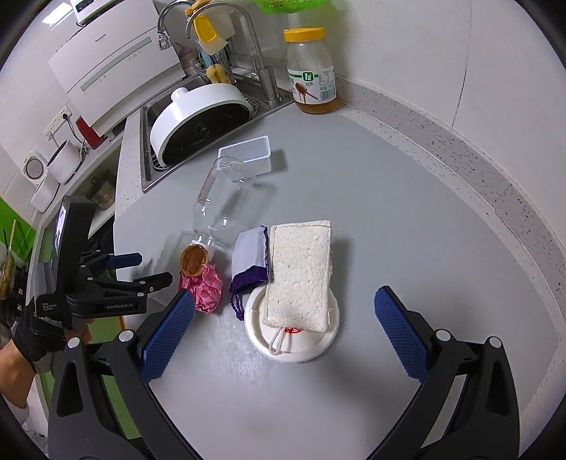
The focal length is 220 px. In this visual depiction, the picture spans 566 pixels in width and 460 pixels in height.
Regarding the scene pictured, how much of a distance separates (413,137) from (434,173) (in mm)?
76

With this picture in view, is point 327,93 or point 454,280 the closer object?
point 454,280

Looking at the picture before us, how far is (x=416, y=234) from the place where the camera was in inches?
8.86

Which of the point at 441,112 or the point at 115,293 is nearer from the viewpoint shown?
the point at 115,293

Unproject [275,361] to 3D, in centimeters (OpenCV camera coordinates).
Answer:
(-0.8, 13.2, 19.1)

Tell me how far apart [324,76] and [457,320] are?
1.338ft

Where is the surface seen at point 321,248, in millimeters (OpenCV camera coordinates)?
(34, 17, 193)

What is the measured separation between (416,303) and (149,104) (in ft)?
3.815

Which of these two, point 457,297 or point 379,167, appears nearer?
point 457,297

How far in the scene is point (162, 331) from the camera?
0.071m

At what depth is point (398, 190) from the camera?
0.261 metres

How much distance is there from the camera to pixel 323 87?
32.4cm

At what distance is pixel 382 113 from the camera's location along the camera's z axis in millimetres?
318

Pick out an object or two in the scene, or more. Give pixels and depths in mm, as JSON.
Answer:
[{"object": "honey jar", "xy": [311, 78], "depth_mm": 308}, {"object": "white lid", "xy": [318, 345], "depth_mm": 179}, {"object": "sponge", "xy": [301, 272], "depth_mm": 190}]

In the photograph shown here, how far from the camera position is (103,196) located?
103.3 centimetres

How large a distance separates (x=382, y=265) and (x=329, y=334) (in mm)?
94

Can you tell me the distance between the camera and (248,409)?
166mm

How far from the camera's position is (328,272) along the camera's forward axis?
18.8 cm
